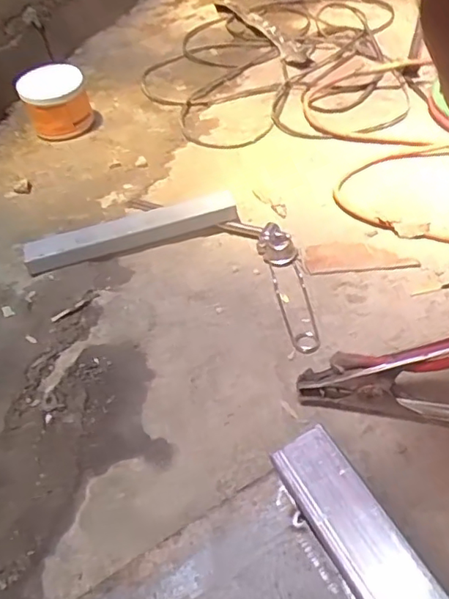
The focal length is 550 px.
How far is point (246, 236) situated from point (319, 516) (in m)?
0.417

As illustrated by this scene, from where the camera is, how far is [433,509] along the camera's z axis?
1.449 feet

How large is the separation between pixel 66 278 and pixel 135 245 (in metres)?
0.094

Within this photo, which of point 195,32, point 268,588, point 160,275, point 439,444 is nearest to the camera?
point 268,588

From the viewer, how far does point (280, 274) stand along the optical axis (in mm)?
675

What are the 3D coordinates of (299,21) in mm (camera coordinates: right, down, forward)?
(164, -603, 1222)

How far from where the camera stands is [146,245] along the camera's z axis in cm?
71.9

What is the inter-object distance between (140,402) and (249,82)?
2.358ft

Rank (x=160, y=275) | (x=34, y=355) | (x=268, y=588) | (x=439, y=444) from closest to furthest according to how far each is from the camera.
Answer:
(x=268, y=588), (x=439, y=444), (x=34, y=355), (x=160, y=275)

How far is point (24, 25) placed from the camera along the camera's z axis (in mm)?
1005

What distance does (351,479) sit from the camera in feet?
1.297

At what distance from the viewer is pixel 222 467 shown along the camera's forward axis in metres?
0.491

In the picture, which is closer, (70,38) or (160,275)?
(160,275)

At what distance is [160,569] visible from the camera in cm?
41.3

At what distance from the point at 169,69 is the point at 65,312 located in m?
0.652

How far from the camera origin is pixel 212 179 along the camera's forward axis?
827 millimetres

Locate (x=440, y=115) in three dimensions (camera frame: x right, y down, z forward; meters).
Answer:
(0.345, -0.292, 0.876)

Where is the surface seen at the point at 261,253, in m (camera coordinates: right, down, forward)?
(0.048, -0.058, 0.701)

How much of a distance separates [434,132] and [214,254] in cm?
40.1

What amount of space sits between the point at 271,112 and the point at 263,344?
51.5 centimetres

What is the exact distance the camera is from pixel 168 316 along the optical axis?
2.113 ft

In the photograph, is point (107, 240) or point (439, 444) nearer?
point (439, 444)

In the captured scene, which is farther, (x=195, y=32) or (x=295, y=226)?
(x=195, y=32)
